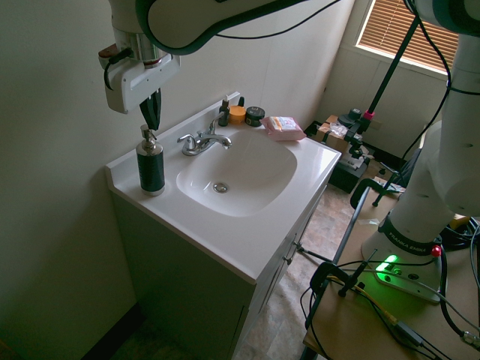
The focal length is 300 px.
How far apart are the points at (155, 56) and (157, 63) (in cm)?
2.7
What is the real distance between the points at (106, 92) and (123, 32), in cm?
10.2
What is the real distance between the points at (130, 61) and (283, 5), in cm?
28.0
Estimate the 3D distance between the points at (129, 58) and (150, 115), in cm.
13.6
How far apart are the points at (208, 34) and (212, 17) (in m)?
0.02
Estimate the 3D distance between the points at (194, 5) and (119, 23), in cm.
17.4
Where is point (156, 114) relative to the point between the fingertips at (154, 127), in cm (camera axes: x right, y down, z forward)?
1.3, -2.3, -2.9
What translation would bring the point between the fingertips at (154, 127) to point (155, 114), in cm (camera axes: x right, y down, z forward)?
1.3, -2.2, -3.3
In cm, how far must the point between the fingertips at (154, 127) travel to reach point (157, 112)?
4.2
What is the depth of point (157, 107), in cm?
63.5
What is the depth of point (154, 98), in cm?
61.5
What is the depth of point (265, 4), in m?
0.38
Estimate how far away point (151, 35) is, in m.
0.40
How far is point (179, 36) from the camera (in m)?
0.40
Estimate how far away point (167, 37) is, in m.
0.40
